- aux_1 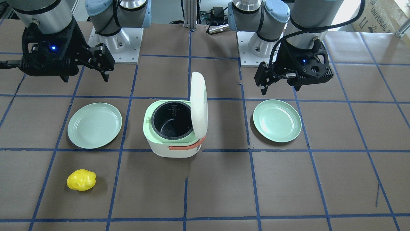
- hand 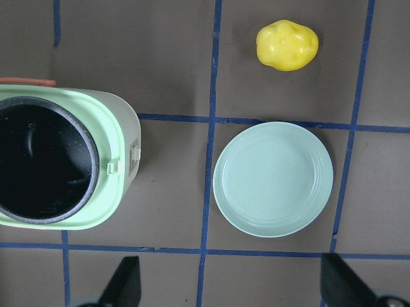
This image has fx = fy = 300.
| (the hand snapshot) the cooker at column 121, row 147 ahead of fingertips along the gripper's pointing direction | 172 mm |
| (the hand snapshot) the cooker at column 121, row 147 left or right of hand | Left |
